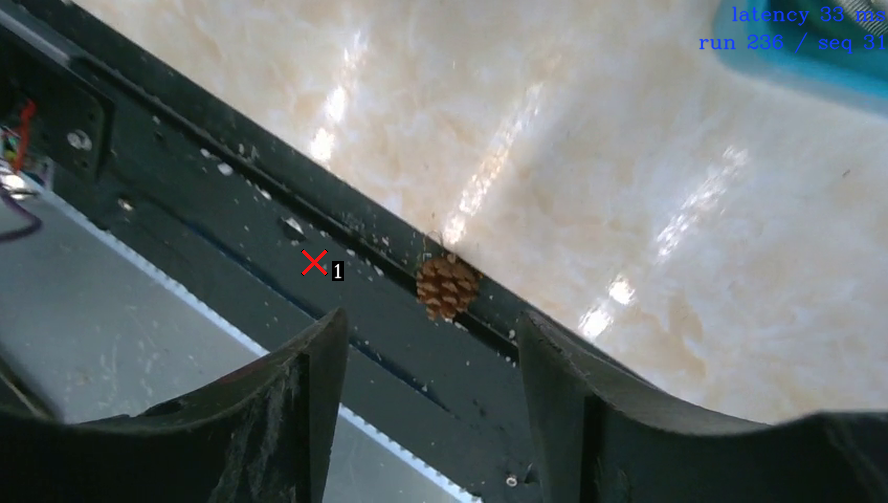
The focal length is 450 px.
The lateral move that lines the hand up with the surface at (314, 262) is 85 mm left.
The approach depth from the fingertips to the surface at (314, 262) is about 117 mm.
